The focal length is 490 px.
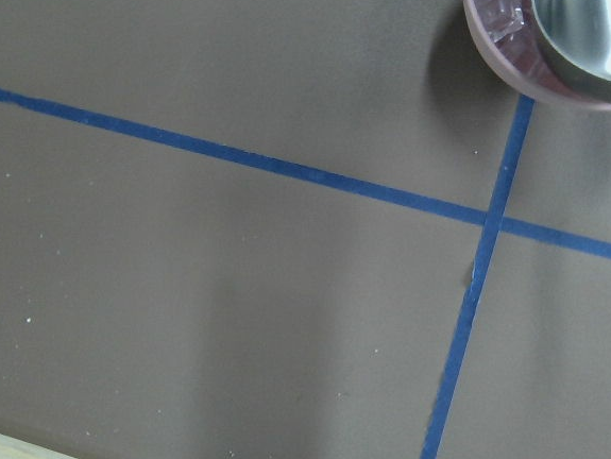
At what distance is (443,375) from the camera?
0.33 metres

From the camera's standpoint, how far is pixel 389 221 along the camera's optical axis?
0.33m

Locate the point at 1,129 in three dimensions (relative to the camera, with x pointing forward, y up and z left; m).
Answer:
(0.358, 0.072, 0.219)

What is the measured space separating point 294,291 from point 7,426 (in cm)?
23.4

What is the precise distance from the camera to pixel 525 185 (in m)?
0.32

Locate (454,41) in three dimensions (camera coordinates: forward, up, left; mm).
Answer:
(318, 123, -98)

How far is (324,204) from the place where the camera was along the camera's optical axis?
332 millimetres

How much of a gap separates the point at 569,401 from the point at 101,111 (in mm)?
372

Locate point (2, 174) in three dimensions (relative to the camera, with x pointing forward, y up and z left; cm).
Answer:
(35.9, 4.0, 21.8)

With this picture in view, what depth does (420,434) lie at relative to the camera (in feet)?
1.08

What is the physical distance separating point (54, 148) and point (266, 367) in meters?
0.21

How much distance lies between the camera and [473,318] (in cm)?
32.3

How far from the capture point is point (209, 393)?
1.134ft

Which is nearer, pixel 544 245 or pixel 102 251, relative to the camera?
pixel 544 245

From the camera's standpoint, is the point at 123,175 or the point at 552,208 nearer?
the point at 552,208

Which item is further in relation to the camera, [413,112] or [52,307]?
[52,307]

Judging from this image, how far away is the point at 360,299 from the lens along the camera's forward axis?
331mm

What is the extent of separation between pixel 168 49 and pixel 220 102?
53mm

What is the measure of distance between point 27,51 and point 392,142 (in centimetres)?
26.8

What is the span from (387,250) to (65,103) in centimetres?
24.9

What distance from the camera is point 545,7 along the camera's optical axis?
9.07 inches
